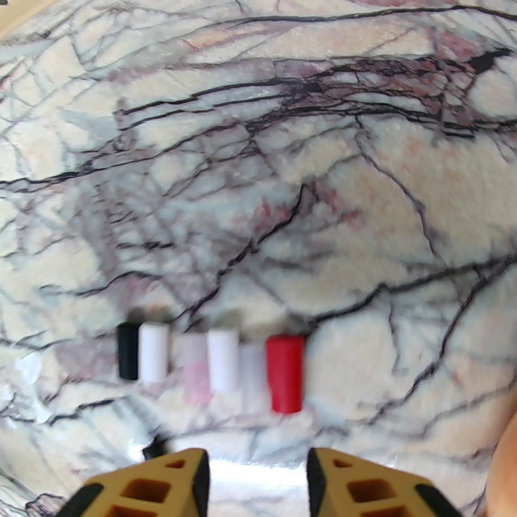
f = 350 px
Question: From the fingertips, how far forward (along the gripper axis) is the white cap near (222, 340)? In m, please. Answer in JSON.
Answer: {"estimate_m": 0.071}

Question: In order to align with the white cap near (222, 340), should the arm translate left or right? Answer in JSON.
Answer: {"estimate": "left"}

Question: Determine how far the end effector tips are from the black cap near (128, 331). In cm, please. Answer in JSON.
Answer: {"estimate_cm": 11.3}

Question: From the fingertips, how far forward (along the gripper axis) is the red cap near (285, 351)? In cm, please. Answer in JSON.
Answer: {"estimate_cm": 6.3}

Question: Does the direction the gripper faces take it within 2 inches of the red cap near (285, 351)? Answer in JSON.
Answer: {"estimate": true}

